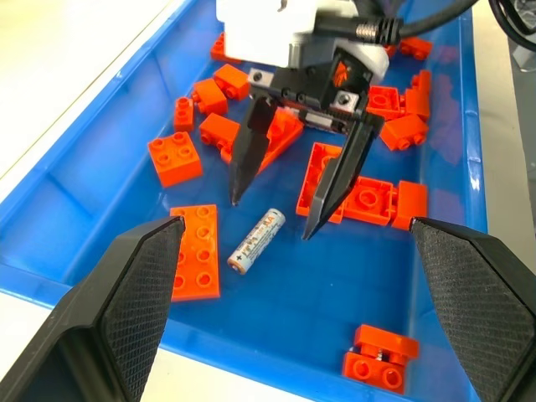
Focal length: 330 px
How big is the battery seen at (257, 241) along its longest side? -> Around 0.045 m.
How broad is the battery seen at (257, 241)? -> Around 0.013 m.
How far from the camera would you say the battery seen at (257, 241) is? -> Around 0.195 m.
